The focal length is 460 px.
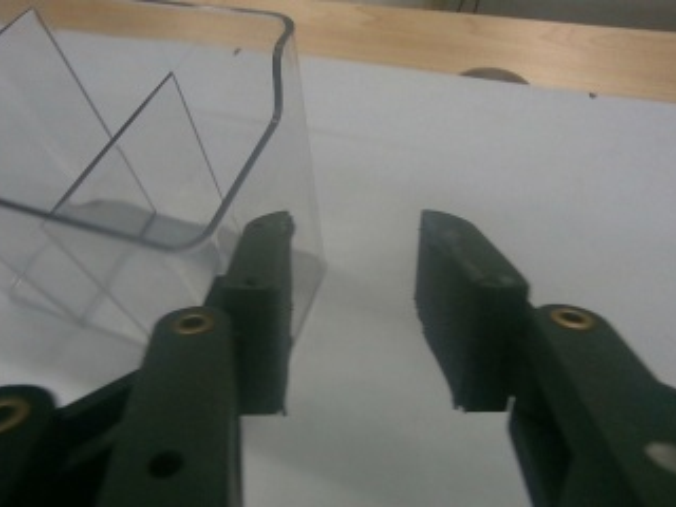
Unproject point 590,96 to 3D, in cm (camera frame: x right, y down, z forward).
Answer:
(13.1, -8.2, 24.1)

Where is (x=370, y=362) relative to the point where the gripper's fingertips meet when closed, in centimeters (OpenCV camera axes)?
(0.7, 3.3, 5.3)

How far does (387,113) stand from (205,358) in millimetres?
202

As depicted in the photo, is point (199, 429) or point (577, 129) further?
point (577, 129)

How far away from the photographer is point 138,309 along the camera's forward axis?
0.435 feet

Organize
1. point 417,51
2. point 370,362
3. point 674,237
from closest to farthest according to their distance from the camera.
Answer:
point 370,362 → point 674,237 → point 417,51

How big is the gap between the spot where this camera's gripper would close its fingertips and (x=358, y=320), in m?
0.07

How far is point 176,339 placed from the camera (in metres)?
0.07

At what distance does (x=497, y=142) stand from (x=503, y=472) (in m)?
0.15

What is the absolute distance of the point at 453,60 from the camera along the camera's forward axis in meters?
0.30

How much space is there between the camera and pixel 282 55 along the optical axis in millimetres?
105

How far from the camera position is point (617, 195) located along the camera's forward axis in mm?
202

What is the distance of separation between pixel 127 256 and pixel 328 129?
0.516 feet

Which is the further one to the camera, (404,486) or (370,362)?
(370,362)

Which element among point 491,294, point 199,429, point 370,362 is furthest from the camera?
point 370,362

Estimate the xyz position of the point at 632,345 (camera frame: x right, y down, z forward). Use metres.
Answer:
(0.104, 0.032, 0.164)

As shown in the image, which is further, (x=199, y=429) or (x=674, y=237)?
(x=674, y=237)

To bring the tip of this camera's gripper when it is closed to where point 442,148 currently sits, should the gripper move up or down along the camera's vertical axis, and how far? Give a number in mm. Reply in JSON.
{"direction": "up", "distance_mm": 57}

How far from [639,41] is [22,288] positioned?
1.209 feet

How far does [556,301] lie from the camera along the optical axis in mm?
175

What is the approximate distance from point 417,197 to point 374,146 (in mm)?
38

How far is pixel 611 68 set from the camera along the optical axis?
283mm

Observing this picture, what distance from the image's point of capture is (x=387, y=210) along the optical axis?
8.04 inches

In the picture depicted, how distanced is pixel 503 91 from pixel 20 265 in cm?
23.3

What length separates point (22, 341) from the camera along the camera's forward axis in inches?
6.97

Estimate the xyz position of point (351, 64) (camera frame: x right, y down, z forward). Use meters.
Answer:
(0.008, -0.110, 0.267)

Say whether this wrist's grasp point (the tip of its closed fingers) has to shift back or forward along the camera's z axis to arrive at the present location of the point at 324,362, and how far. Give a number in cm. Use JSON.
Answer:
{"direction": "forward", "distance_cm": 5.4}
